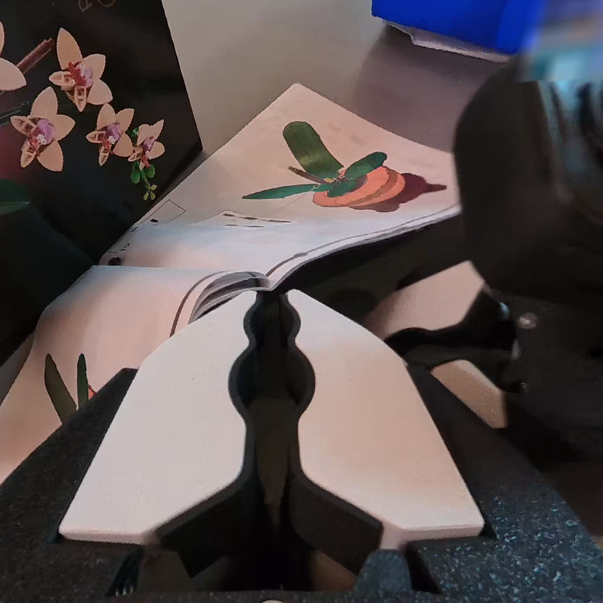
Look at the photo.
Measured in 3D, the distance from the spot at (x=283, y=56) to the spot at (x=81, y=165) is 19.8 centimeters.
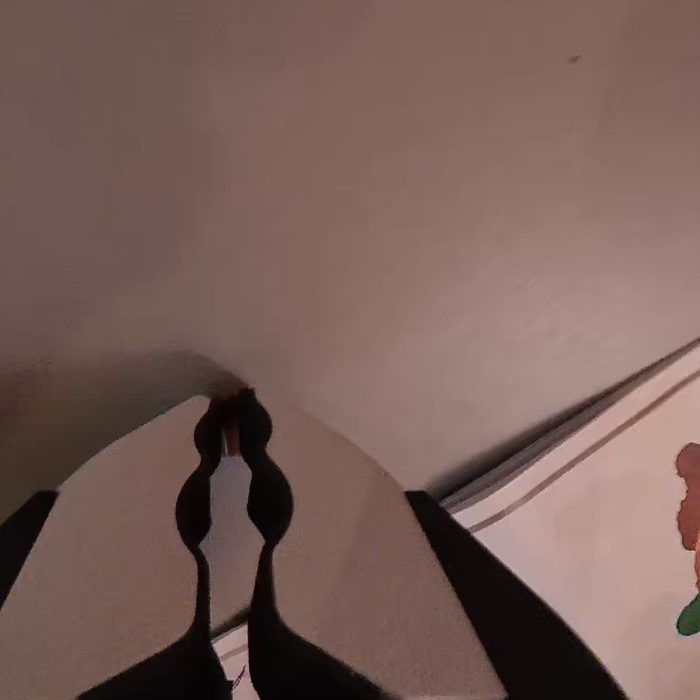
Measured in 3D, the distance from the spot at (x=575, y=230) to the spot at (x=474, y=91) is 4.3 centimeters.
